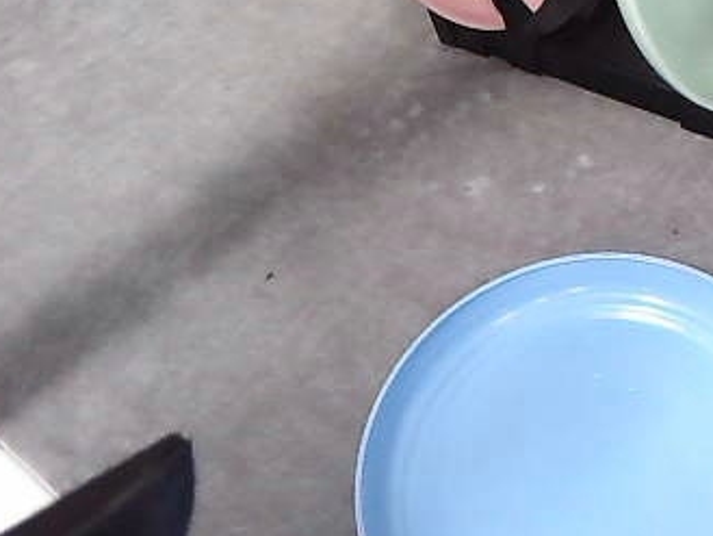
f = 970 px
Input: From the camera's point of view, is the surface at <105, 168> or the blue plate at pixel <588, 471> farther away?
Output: The surface at <105, 168>
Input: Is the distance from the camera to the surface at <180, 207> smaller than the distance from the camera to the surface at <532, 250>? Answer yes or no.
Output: No
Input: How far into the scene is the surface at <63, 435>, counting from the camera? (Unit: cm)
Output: ~55.3 cm
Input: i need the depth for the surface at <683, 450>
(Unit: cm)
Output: ~40.3 cm
